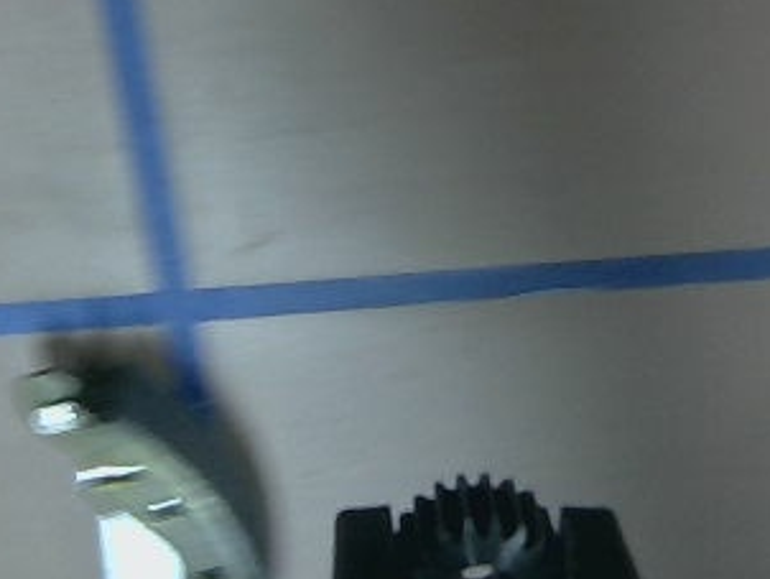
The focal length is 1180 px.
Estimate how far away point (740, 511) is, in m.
0.36
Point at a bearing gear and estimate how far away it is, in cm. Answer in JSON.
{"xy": [475, 547], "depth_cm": 14.6}
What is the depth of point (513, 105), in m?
0.32
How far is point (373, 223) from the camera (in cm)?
32.6
